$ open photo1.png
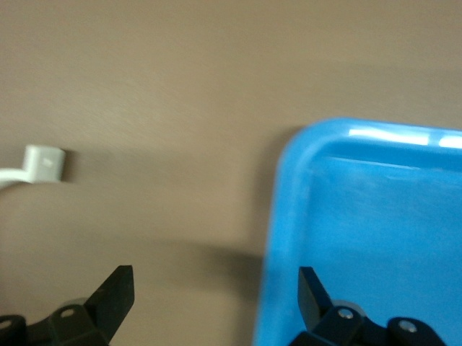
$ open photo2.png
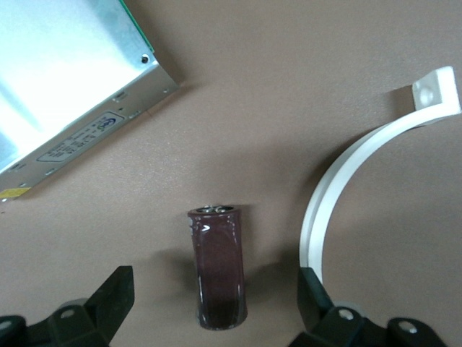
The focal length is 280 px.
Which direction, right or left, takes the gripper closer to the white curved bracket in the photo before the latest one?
Left.
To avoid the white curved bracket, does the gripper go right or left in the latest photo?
Left.
